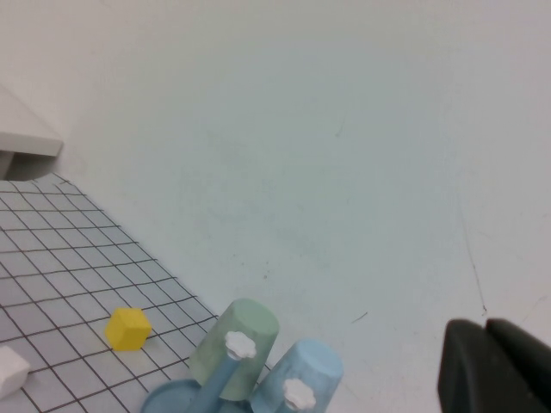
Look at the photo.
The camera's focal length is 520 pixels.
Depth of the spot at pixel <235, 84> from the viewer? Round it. About 68 centimetres
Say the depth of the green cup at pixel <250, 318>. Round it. About 47 centimetres
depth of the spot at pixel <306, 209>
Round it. About 64 centimetres
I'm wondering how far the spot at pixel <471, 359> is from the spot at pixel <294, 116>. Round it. About 57 centimetres
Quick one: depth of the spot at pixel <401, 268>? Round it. About 58 centimetres
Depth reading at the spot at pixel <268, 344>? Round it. About 47 centimetres
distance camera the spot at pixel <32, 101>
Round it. About 88 centimetres
